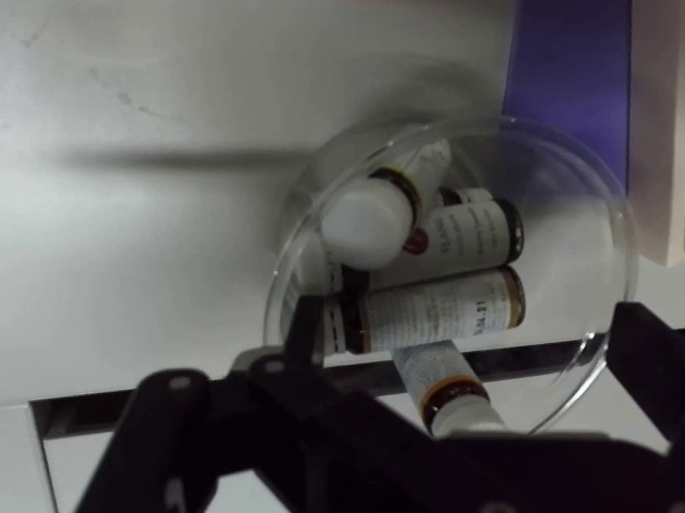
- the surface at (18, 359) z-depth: 21.0 centimetres.
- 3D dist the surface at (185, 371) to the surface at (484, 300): 11.0 centimetres.
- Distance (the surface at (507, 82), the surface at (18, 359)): 21.7 centimetres.
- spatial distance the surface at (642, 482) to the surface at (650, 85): 17.9 centimetres.
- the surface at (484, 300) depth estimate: 18.5 centimetres.
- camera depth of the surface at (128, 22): 17.4 centimetres.
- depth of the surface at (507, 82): 20.8 centimetres.
